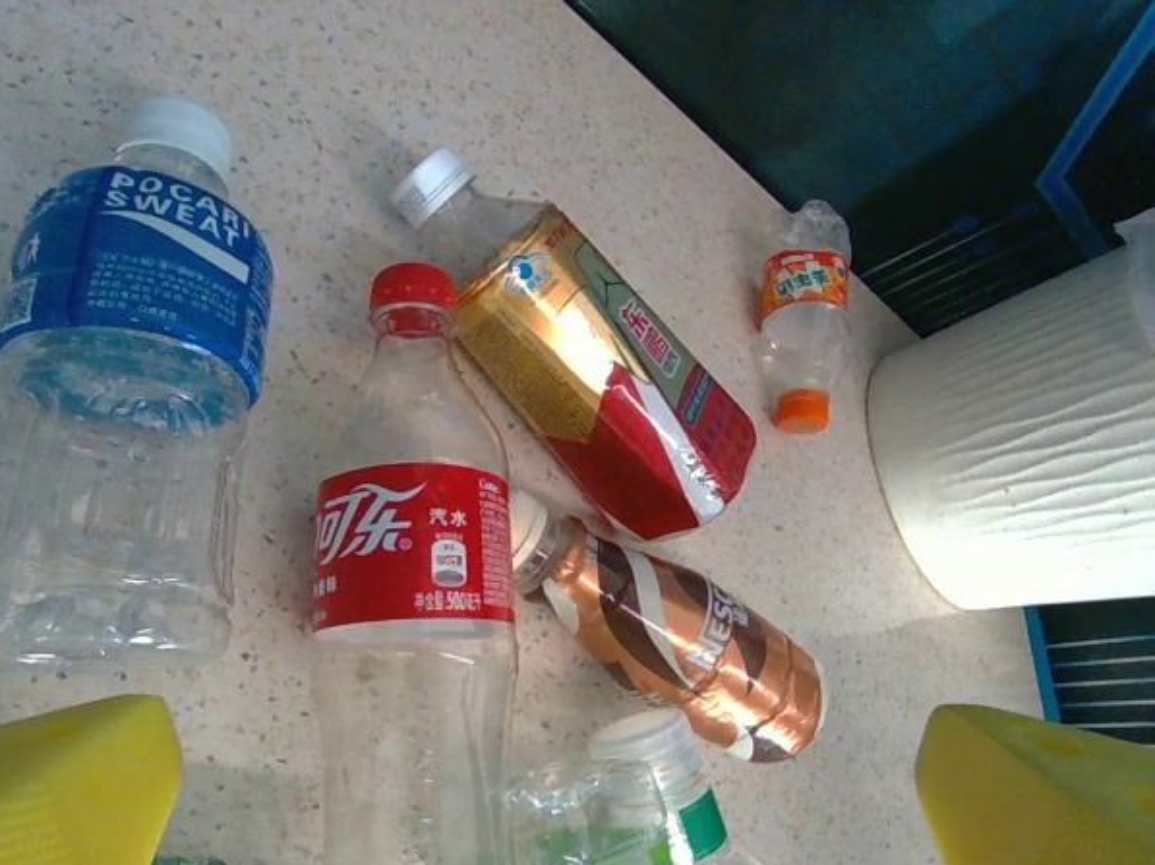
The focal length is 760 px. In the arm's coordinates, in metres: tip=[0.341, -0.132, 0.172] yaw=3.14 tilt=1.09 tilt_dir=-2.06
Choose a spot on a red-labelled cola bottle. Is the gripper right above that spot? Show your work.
Red-labelled cola bottle: at (409, 552)
Going straight down, the gripper lands at: (151, 769)
Error right in the picture ≈ 0.041 m
Error up in the picture ≈ 0.057 m
Picture right, in the arm's axes = (cos(yaw), sin(yaw)) = (cos(3.14), sin(3.14)) = (-1.000, 0.002)
Picture up, in the arm's axes = (-sin(yaw), cos(yaw)) = (-0.002, -1.000)
Move = error right * picture right + error up * picture up = 0.041 * (-1.000, 0.002) + 0.057 * (-0.002, -1.000) = (-0.041, -0.057) m
New position = tip + move = (0.341, -0.132) + (-0.041, -0.057) = (0.300, -0.189) m
Length of the move = sqrt((-0.041)^2 + (-0.057)^2) = 0.070 m
Lined up (within 0.02 m)? 0.070 >= 0.02, so no
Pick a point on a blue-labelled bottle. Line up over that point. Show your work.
Blue-labelled bottle: at (130, 289)
Going straight down, the gripper lands at: (151, 769)
Error right in the picture ≈ -0.044 m
Error up in the picture ≈ 0.101 m
Picture right, in the arm's axes = (cos(yaw), sin(yaw)) = (cos(3.14), sin(3.14)) = (-1.000, 0.002)
Picture up, in the arm's axes = (-sin(yaw), cos(yaw)) = (-0.002, -1.000)
Move = error right * picture right + error up * picture up = -0.044 * (-1.000, 0.002) + 0.101 * (-0.002, -1.000) = (0.044, -0.101) m
New position = tip + move = (0.341, -0.132) + (0.044, -0.101) = (0.385, -0.233) m
Length of the move = sqrt(0.044^2 + (-0.101)^2) = 0.110 m
Lined up to begin with (within 0.02 m)? 0.110 >= 0.02, so no
